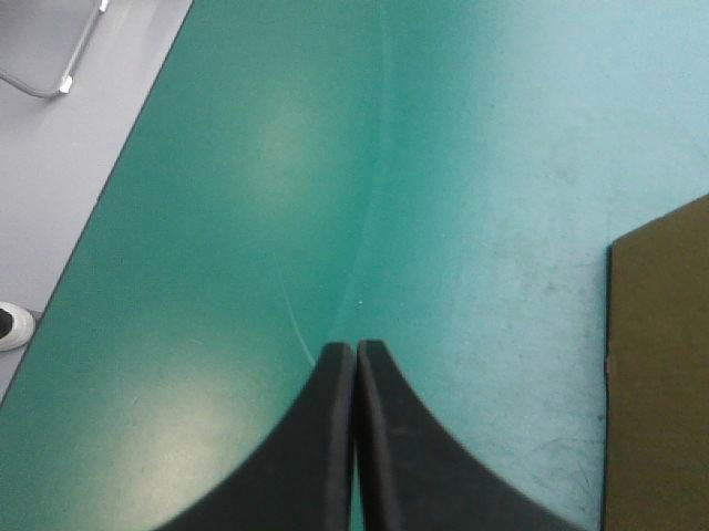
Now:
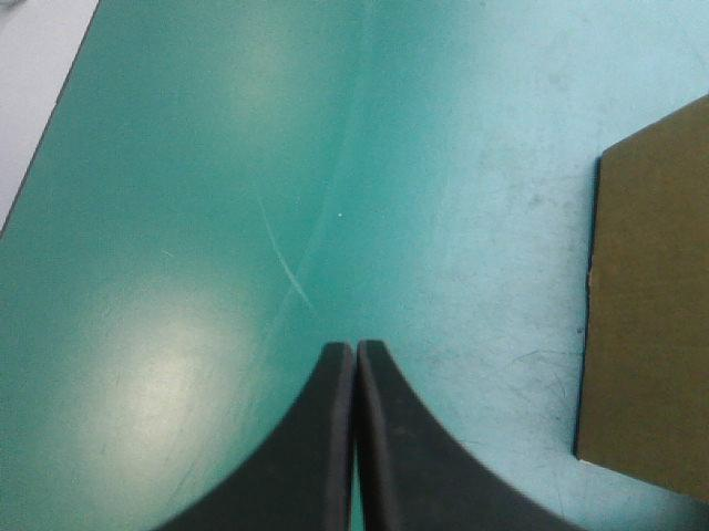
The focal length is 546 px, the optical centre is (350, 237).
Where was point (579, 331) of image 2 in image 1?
[600, 418]
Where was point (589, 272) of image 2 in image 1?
[607, 359]
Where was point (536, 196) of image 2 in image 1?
[551, 283]
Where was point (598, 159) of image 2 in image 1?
[609, 248]
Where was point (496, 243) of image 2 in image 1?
[514, 330]
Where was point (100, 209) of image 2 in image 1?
[132, 298]
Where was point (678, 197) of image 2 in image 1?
[687, 288]
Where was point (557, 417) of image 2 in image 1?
[584, 512]
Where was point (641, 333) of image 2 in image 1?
[663, 424]
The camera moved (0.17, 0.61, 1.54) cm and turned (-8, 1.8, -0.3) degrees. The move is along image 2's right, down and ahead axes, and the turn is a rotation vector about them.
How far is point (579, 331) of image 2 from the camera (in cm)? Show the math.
Same point in image 1: (600, 418)
Lens distortion: small
With the camera's turn undone = (600, 418) rotated by (8, -1.8, 0.3) degrees = (571, 336)
Parallax in x = 571 - 579 = -8 px, too small to triangulate
Estimated depth: about 31.1 cm
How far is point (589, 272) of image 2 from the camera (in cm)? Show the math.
Same point in image 1: (607, 359)
Lens distortion: small
With the camera's turn undone = (607, 359) rotated by (8, -1.8, 0.3) degrees = (581, 281)
Parallax in y = 281 - 272 = 9 px, too small to triangulate
Estimated depth: about 31.9 cm
